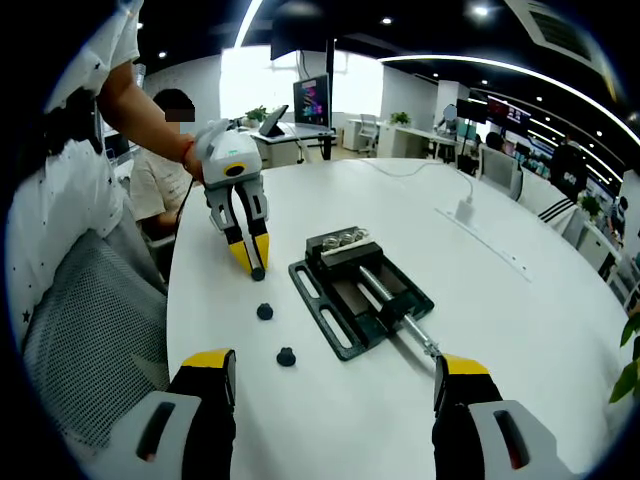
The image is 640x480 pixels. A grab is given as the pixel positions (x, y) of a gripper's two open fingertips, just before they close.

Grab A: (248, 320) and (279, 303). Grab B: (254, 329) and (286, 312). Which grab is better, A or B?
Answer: A

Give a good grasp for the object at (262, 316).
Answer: [[249, 318], [281, 309]]

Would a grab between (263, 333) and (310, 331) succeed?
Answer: No

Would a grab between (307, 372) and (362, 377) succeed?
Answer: No

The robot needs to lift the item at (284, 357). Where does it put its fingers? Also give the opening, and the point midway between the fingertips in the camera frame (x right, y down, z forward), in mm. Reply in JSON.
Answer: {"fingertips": [[267, 364], [306, 354]], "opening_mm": 40, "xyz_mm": [-42, 104, 185]}

